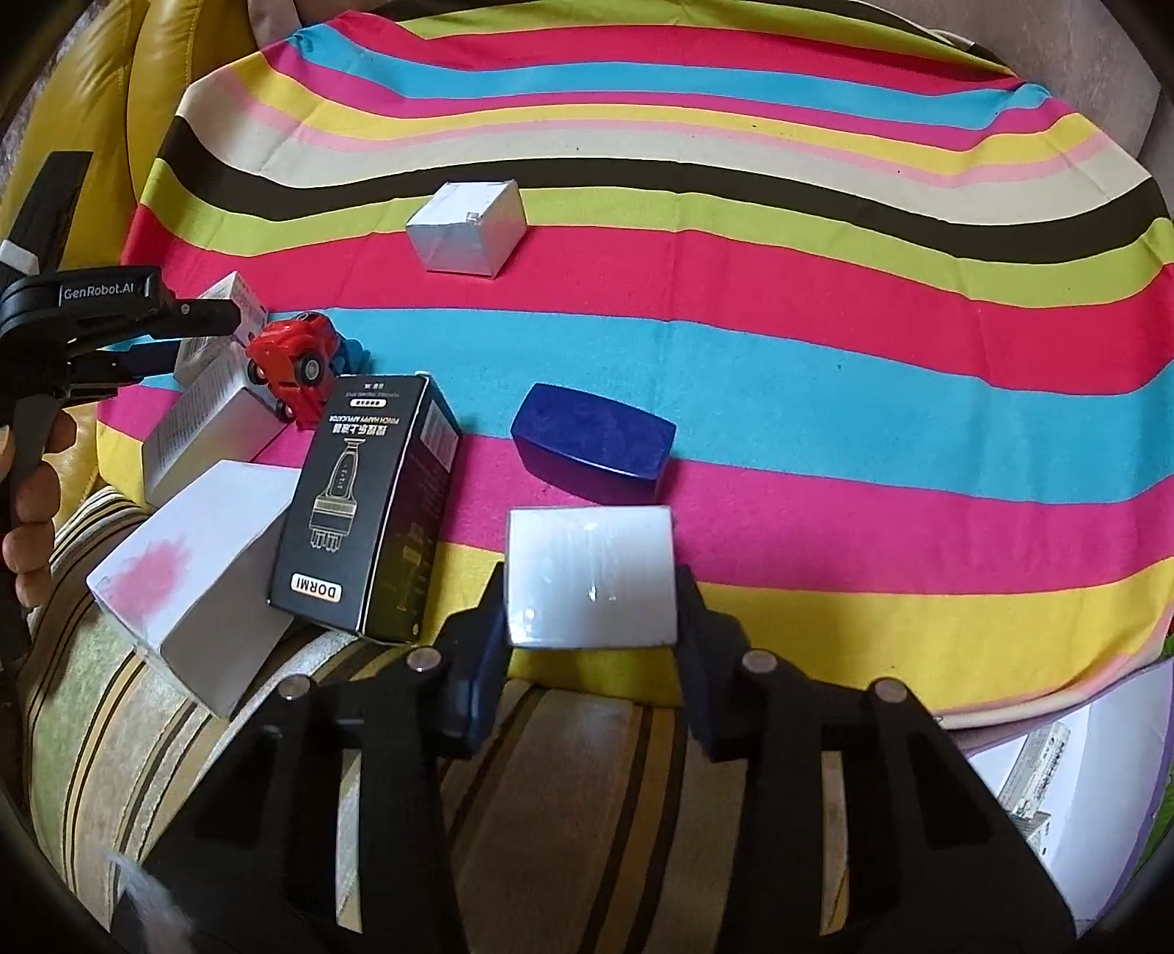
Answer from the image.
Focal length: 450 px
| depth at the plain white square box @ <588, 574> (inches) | 3.9 |
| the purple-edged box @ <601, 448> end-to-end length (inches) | 1.9 |
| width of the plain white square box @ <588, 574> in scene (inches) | 1.5 |
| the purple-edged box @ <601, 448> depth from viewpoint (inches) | 5.2 |
